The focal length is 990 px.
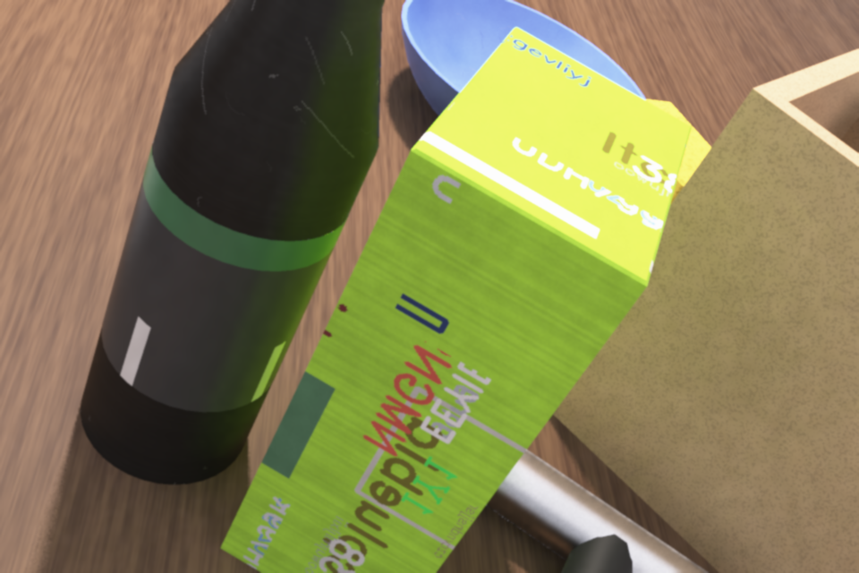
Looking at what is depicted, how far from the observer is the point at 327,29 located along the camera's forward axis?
0.243 meters

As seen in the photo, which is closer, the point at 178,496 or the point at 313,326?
the point at 178,496

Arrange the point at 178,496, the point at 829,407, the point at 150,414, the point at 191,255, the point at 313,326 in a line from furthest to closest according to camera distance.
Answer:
the point at 313,326 → the point at 829,407 → the point at 178,496 → the point at 150,414 → the point at 191,255

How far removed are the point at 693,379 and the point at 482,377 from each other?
0.168 m

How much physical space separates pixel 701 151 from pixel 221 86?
46.8cm

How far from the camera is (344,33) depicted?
24.6 cm

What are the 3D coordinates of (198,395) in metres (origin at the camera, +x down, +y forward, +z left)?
(0.034, 0.309, 0.072)

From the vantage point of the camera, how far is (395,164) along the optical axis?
543 mm

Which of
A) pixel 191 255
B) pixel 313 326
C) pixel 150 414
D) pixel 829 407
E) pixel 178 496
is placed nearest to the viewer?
pixel 191 255

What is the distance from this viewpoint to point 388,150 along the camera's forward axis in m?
0.550

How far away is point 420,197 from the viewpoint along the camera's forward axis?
23.3cm

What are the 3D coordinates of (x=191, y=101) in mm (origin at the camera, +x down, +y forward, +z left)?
(-48, 255, 61)

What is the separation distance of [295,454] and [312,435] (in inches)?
0.43

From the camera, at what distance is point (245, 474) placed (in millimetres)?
354

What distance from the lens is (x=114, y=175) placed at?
0.443 m

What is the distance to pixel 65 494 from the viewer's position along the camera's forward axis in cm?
32.0

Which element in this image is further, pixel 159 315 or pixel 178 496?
pixel 178 496

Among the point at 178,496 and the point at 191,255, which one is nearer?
the point at 191,255

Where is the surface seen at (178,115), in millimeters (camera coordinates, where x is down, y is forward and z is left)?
(-45, 259, 66)

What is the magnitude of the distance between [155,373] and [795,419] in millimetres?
234

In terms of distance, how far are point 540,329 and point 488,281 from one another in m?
0.018

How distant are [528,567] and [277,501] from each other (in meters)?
0.116

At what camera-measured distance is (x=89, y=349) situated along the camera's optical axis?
1.204 feet
